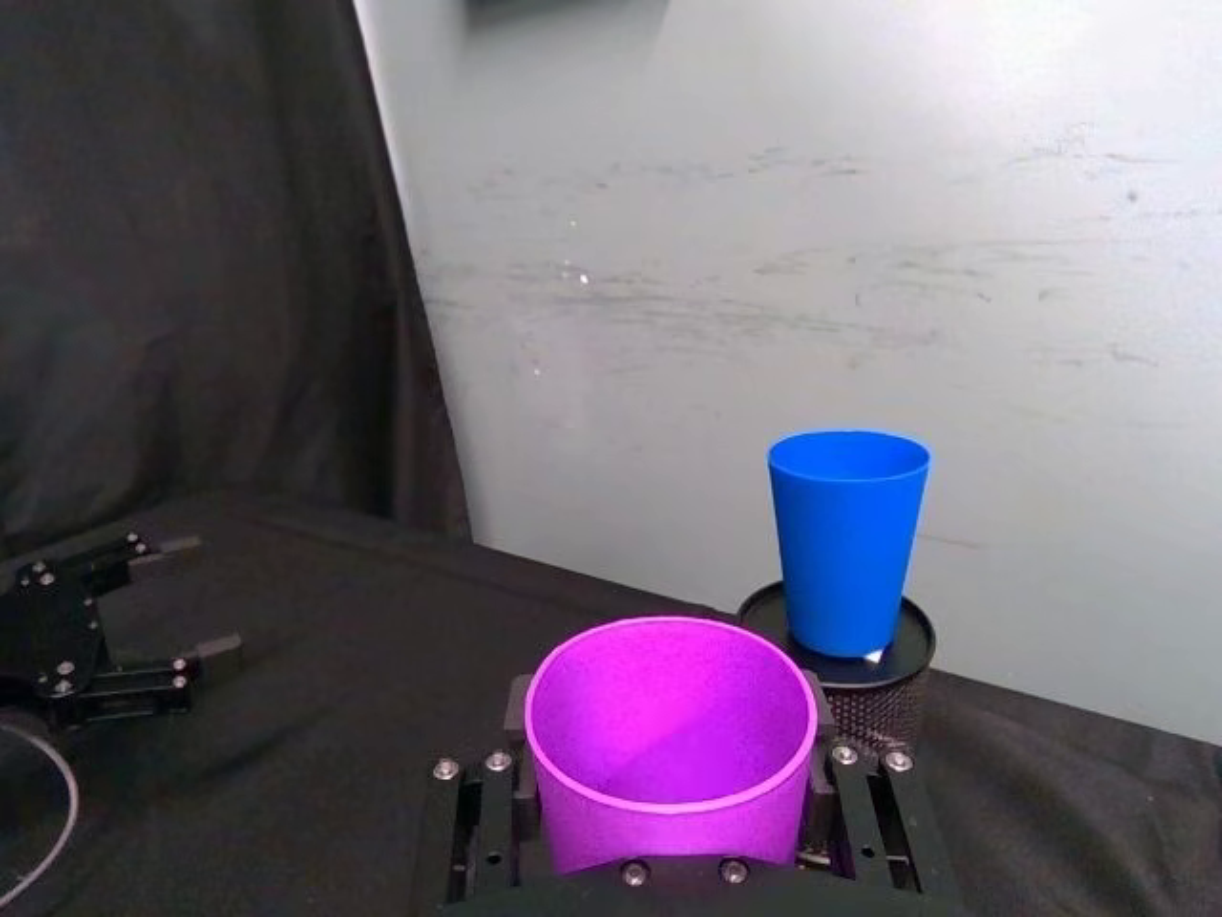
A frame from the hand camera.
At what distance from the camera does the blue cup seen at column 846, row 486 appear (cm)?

About 27.6 centimetres.

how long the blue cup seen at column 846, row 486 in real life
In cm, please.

Approximately 9.6 centimetres.

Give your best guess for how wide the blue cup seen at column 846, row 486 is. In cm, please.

roughly 5.0 centimetres

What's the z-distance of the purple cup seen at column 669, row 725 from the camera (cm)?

Depth: 16.3 centimetres.

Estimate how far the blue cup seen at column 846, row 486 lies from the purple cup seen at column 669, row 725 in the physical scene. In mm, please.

Looks like 143 millimetres.

